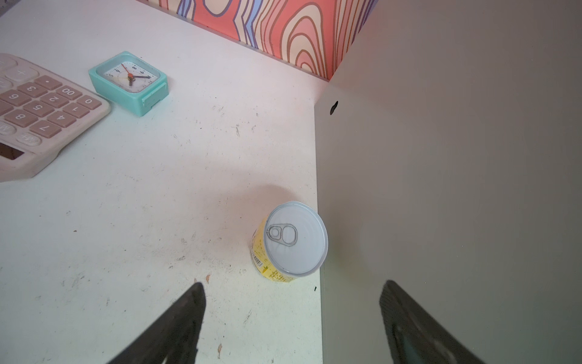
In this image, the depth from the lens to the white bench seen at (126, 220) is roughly 0.22 metres.
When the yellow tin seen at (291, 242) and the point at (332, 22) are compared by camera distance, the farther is the point at (332, 22).
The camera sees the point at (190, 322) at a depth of 0.08 metres.
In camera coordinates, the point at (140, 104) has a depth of 0.26 metres.
